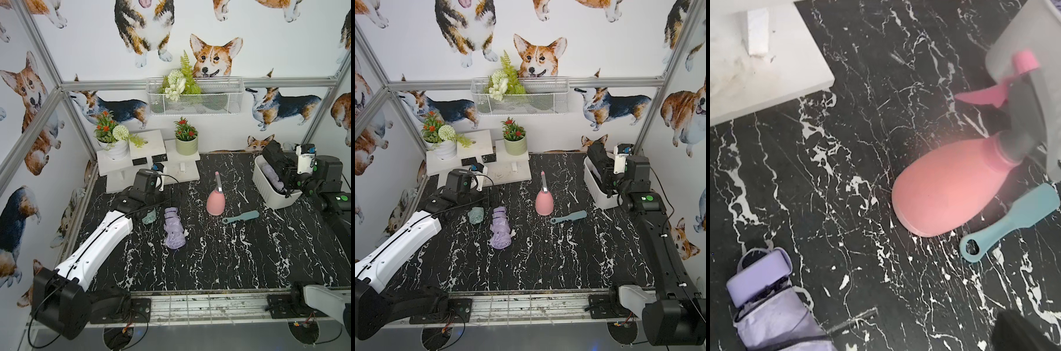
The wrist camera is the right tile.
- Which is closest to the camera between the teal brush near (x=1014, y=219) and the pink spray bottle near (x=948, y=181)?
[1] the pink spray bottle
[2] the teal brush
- 1
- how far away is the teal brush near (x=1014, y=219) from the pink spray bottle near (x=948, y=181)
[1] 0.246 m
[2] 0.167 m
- 2
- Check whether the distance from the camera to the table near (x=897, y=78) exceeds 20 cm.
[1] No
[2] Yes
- 2
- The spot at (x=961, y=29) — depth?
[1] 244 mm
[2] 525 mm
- 2
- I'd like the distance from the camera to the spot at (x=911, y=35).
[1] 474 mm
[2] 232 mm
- 1
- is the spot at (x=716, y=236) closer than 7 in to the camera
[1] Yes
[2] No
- 2
